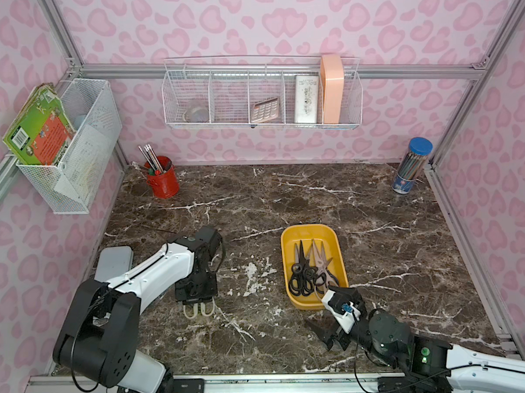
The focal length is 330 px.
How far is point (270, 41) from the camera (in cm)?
92.8
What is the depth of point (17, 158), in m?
0.687
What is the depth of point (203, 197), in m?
1.137
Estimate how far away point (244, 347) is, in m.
0.822
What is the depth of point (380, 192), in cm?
114.5
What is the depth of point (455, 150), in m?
1.176
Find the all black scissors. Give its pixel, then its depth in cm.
(303, 274), 91.6 cm
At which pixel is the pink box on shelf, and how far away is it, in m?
(332, 77), 0.830 m
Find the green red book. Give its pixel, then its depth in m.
(39, 128), 0.732 m
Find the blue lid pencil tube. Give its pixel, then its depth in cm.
(419, 148), 100.1 cm
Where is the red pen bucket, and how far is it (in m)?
(165, 185), 1.152 m
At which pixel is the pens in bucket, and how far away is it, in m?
(155, 167), 1.102 m
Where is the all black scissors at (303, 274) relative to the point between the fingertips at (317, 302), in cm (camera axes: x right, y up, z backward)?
-1.6, 3.3, -13.9
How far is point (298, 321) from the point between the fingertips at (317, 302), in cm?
12.3
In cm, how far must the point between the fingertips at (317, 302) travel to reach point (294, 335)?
13.3
